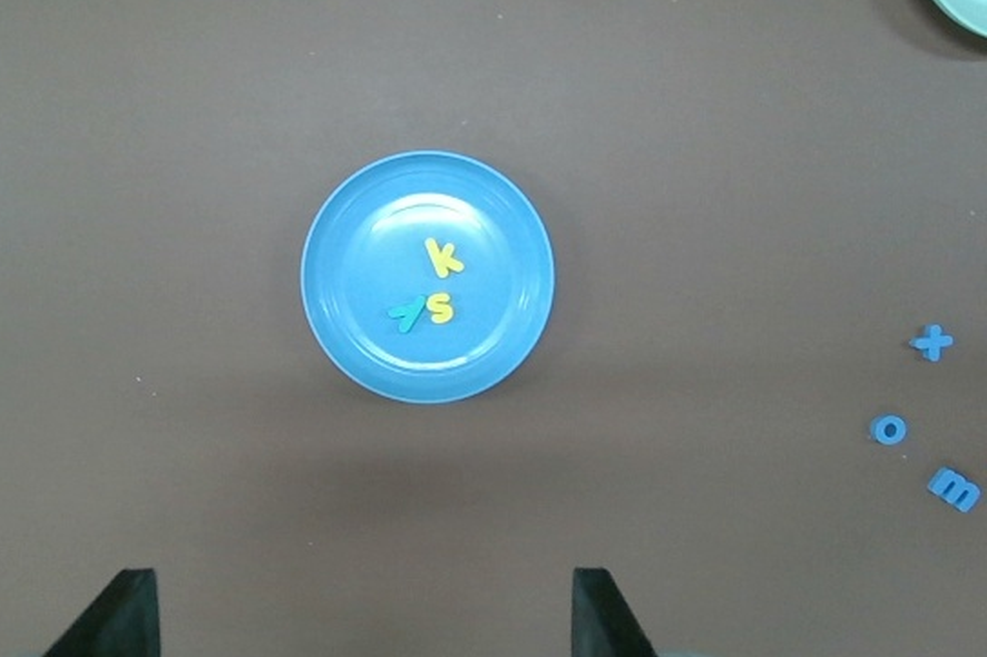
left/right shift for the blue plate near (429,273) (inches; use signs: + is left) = -0.9
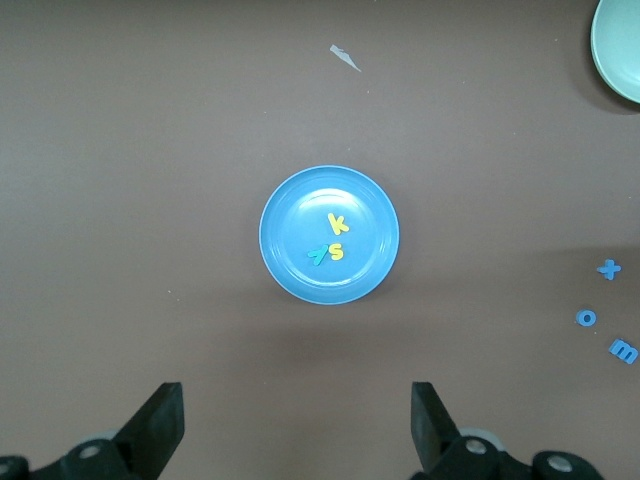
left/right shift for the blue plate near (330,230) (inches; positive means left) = -0.8
